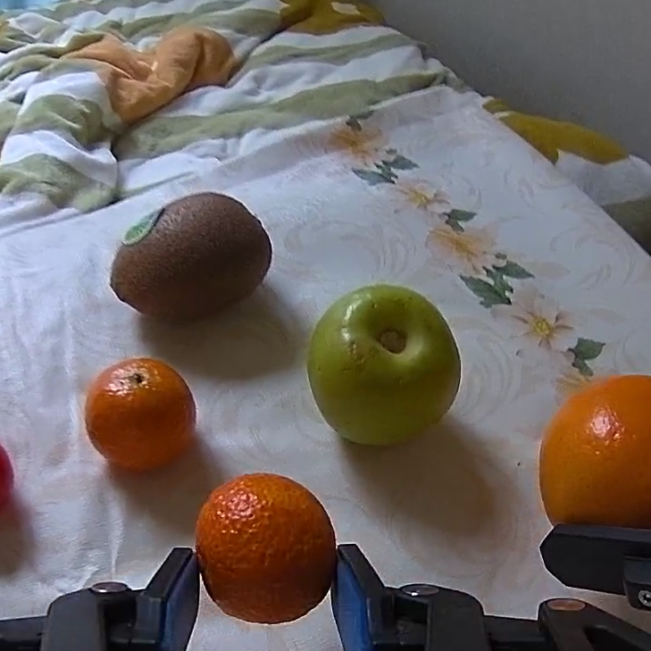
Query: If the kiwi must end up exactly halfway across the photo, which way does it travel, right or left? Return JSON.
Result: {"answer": "right"}
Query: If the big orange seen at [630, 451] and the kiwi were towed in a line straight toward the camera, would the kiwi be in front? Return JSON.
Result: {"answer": "no"}
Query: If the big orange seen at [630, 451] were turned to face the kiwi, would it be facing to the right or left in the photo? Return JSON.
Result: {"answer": "left"}
